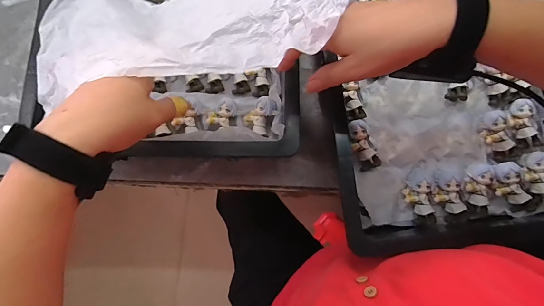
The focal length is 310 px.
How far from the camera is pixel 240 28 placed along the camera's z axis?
280 millimetres

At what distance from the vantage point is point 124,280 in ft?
4.42

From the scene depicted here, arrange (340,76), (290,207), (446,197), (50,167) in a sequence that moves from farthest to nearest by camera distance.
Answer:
(290,207), (446,197), (340,76), (50,167)

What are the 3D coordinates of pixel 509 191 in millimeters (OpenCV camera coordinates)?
(278, 45, 365)

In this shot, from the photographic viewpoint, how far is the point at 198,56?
25.2 cm

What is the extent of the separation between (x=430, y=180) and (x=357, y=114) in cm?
11.6

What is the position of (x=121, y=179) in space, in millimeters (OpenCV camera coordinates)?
(-208, 36, 430)

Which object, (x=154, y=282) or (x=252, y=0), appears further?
(x=154, y=282)

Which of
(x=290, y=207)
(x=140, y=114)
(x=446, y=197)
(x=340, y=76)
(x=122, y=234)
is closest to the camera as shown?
(x=140, y=114)

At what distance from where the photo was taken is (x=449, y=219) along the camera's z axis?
1.243 ft

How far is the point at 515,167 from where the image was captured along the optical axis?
35.8 centimetres

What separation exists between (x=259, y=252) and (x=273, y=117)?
367 mm

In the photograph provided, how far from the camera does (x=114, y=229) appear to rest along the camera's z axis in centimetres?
129.7

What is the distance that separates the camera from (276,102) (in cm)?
39.1

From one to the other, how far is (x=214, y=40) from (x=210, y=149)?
11.6 cm

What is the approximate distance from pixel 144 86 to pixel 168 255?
4.556ft

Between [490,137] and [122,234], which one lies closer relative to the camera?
[490,137]

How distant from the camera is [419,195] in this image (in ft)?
1.22

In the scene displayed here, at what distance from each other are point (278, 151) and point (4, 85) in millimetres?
413

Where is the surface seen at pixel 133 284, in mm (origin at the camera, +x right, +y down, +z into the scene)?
(-607, 576, 1362)

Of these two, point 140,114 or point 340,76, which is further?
point 340,76

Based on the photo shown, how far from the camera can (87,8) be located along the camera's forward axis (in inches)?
12.52

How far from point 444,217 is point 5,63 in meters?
0.63
